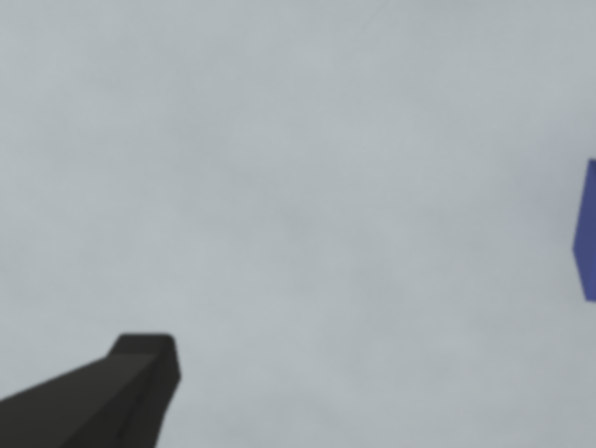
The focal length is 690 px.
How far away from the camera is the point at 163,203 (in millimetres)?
240

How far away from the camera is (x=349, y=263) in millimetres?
235

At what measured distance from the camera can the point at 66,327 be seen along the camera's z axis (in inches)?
10.87

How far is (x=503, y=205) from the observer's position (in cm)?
21.3

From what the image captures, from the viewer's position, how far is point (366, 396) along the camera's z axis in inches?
10.32

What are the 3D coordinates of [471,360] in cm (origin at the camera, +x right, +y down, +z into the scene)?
(6.2, 4.9, 24.4)

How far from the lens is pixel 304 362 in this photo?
0.855ft

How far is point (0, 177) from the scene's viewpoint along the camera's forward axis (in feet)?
0.82

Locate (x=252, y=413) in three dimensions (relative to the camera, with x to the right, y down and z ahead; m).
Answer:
(-0.017, 0.074, 0.278)

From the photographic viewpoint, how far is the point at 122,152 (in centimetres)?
23.4

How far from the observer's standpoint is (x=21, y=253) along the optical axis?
10.37 inches
